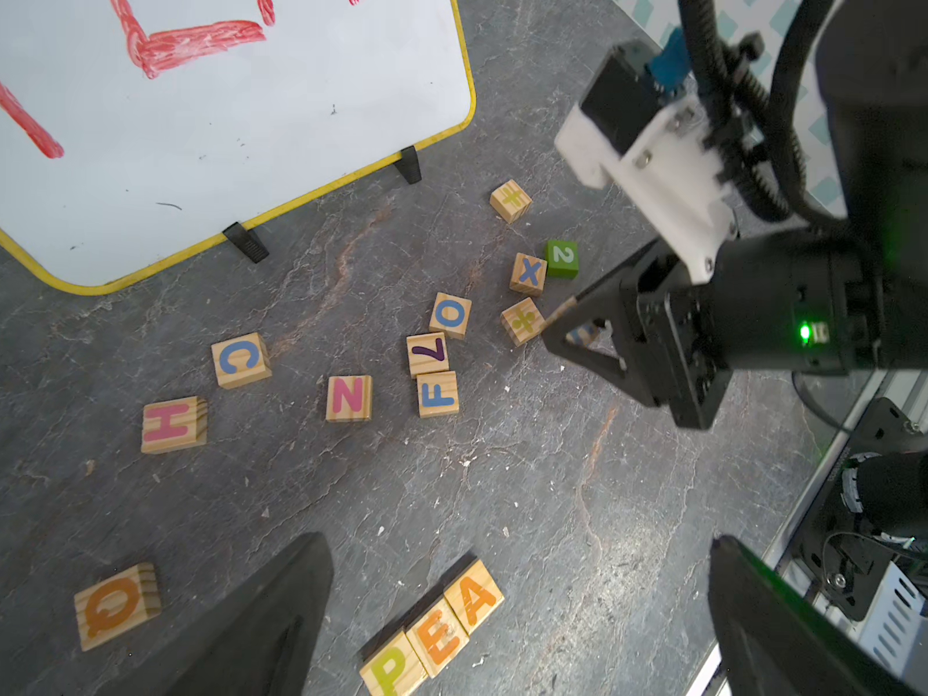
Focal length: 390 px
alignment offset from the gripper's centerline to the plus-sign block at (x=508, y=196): 6 mm to the left, then 31 mm up.
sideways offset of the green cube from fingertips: 45 mm to the right.
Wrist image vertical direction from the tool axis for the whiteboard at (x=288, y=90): Up.
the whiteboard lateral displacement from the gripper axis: 168 mm to the left.
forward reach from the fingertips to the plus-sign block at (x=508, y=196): 334 mm.
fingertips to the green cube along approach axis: 294 mm.
